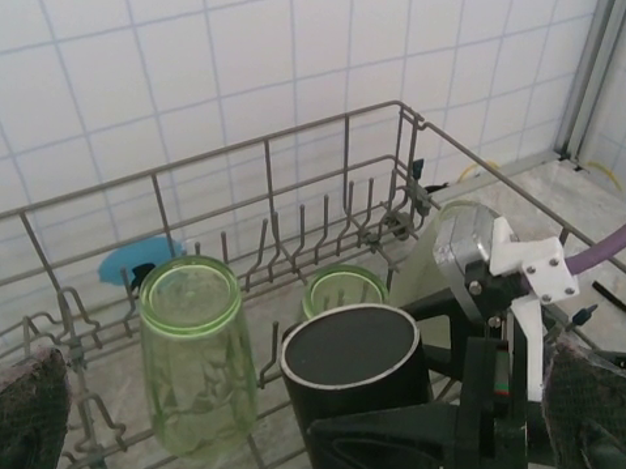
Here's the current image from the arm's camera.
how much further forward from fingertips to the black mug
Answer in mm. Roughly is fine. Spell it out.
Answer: one hundred twenty-nine millimetres
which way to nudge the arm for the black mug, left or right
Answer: right
